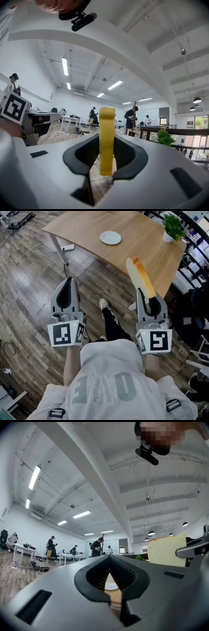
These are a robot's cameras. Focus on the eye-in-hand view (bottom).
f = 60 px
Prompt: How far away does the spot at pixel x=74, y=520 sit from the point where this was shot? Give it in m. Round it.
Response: 5.52m from the camera.

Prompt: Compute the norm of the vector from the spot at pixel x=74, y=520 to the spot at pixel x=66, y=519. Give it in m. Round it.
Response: About 0.93m, straight-line.

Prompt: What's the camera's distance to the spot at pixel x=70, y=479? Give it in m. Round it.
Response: Roughly 2.02m from the viewpoint.

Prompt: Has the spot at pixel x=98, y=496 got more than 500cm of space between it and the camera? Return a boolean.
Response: false

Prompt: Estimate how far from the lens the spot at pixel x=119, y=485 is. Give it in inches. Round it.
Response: Estimated at 98in.

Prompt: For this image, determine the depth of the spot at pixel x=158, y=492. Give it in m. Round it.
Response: Somewhere near 2.42m.

